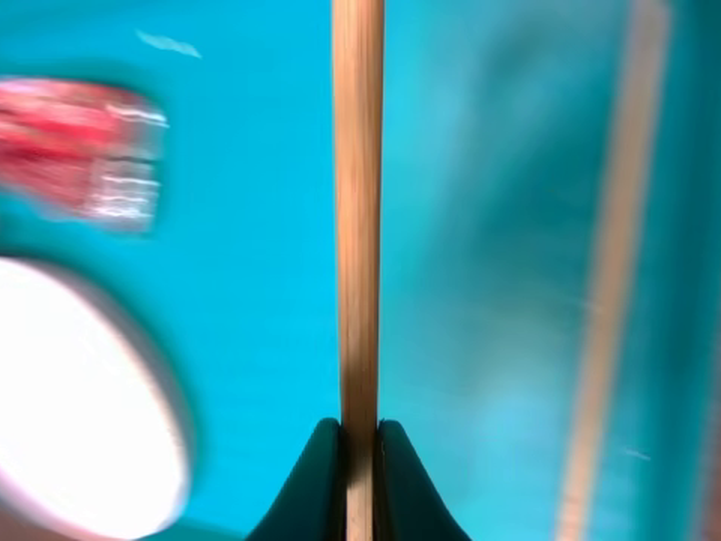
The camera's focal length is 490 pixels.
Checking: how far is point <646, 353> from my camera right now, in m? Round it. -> Close to 0.16 m.
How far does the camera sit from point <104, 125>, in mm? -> The depth is 190 mm.
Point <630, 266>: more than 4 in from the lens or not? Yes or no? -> Yes
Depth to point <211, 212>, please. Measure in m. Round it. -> About 0.20 m from the camera.
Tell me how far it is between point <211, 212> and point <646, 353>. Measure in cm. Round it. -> About 17 cm apart.
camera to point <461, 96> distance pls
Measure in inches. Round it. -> The depth is 6 in.
